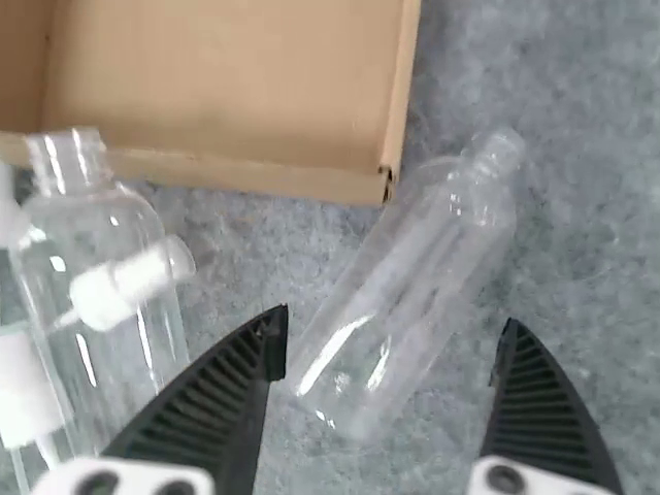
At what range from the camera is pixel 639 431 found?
0.170 meters

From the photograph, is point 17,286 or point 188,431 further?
point 17,286

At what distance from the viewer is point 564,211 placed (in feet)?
0.580

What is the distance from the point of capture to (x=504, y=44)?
18.3 centimetres

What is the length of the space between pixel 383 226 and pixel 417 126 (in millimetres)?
42

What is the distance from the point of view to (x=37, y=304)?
0.191m

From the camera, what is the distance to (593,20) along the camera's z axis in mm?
179

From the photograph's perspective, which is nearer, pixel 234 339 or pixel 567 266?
pixel 234 339

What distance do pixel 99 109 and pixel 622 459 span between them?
25.5 centimetres

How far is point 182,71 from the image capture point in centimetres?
20.4

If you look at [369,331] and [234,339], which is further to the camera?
[369,331]

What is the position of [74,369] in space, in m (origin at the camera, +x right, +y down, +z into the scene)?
(-0.107, 0.049, 0.190)

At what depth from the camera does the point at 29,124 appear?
0.210m

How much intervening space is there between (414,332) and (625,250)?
0.084 metres

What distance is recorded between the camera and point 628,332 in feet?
0.566

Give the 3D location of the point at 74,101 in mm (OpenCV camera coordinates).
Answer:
(-119, -66, 210)

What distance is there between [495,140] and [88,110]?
0.577 feet
